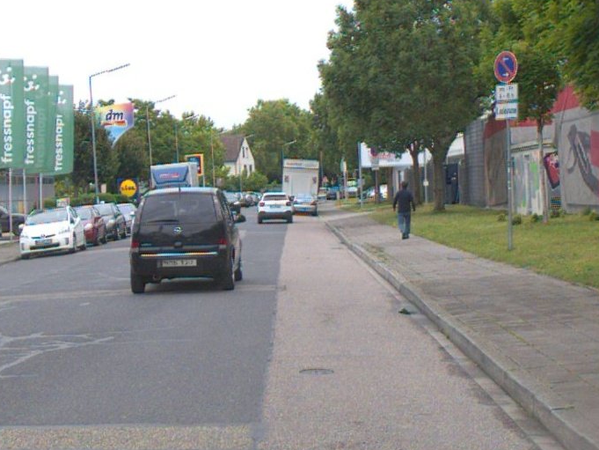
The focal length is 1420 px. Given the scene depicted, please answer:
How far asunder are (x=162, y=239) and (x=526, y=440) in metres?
13.4

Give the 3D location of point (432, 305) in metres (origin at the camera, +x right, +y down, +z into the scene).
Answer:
(1.69, 0.98, 18.34)

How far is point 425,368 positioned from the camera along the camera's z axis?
500 inches

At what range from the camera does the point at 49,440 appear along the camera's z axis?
883 centimetres

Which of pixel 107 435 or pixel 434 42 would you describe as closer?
pixel 107 435

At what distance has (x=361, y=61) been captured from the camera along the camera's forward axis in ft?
197

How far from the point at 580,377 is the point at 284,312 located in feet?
26.3

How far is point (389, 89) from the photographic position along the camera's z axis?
193 ft

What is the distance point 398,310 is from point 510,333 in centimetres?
517

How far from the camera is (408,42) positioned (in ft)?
194

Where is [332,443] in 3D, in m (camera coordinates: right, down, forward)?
(0.20, 1.27, 8.75)

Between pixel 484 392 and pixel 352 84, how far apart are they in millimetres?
49481

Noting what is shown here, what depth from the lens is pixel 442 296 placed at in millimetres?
19110

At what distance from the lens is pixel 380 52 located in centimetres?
6015

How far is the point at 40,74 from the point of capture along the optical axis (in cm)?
5706

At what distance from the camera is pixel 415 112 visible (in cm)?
5951

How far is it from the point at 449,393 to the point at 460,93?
162ft

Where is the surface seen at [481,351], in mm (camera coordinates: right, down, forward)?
(1676, 1114, 13286)

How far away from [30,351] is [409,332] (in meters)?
4.30
